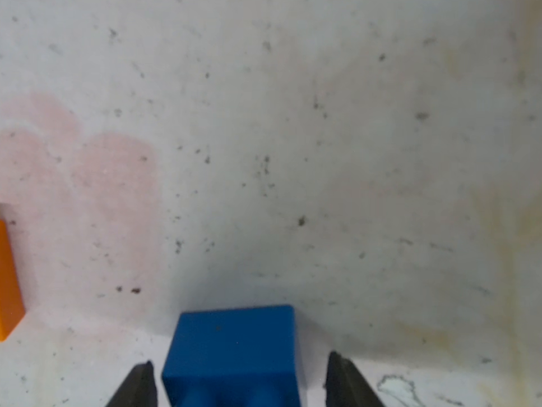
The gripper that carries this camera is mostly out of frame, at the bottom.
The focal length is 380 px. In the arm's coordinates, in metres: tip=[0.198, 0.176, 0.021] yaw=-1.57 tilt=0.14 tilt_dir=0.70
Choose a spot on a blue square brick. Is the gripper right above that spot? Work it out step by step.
Blue square brick: at (235, 387)
Where the gripper would land: (240, 383)
Offset right in the picture ≈ 0.000 m
Offset up in the picture ≈ 0.009 m
Picture right, in the arm's axes = (cos(yaw), sin(yaw)) = (cos(-1.57), sin(-1.57)) = (0.001, -1.000)
Picture up, in the arm's axes = (-sin(yaw), cos(yaw)) = (1.000, 0.001)
Move = offset right × picture right + offset up × picture up = 0.000 × (0.001, -1.000) + 0.009 × (1.000, 0.001) = (0.009, 0.000) m
New position = tip + move = (0.198, 0.176) + (0.009, 0.000) = (0.207, 0.176) m
Distance to move = √(0.009² + 0.000²) = 0.009 m
Lined up (within 0.02 m)? 0.009 < 0.02, so yes
